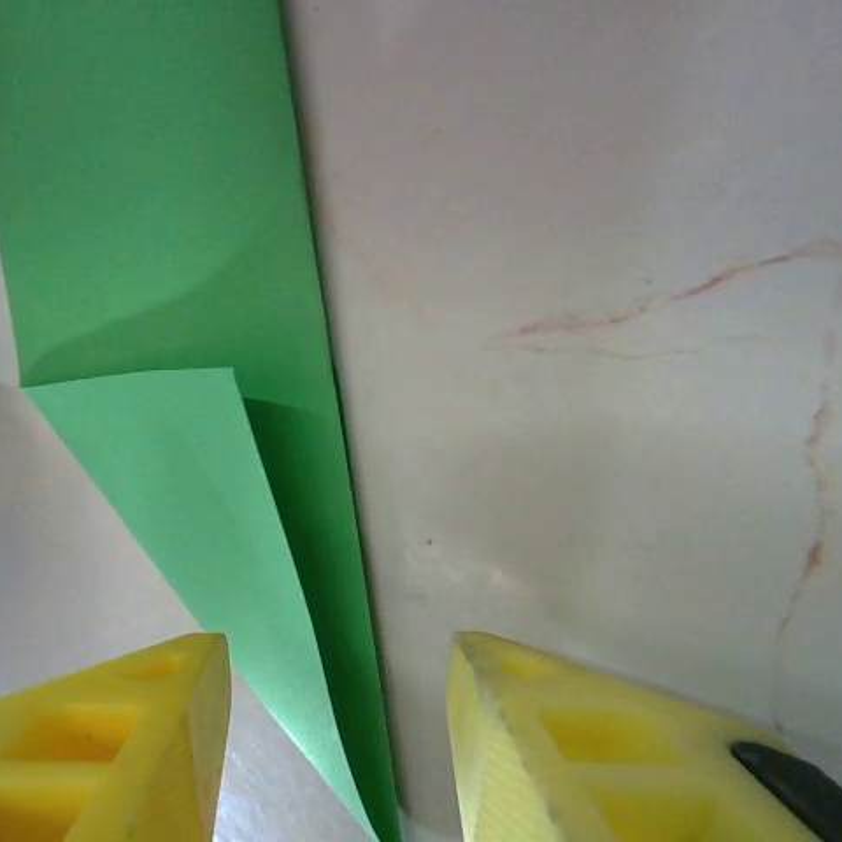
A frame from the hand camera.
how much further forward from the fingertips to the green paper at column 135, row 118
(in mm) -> 75
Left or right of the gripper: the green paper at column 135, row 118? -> left
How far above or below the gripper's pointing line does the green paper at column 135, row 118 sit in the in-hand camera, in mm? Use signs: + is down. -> -65
